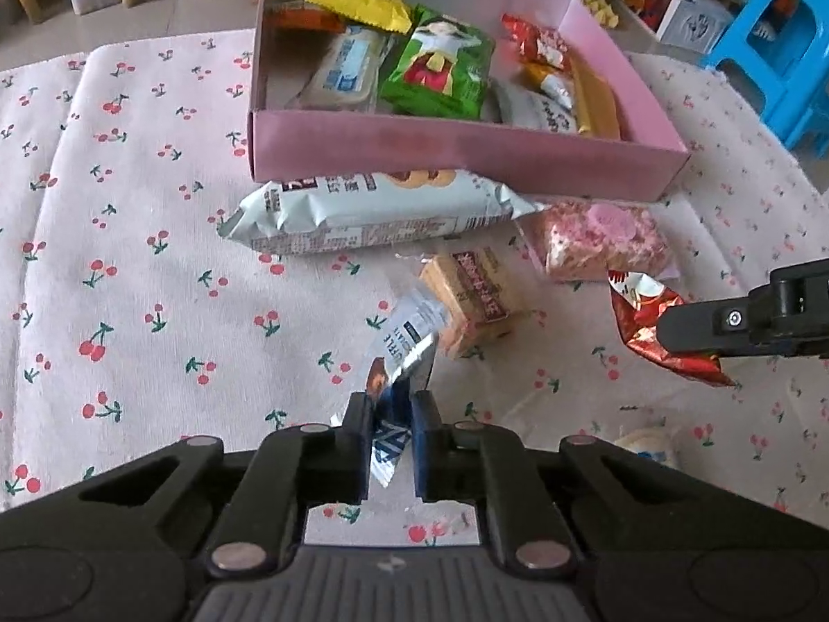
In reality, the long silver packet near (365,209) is 3.0 cm wide.
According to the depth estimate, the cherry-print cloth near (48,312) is 19.0 cm from the camera.
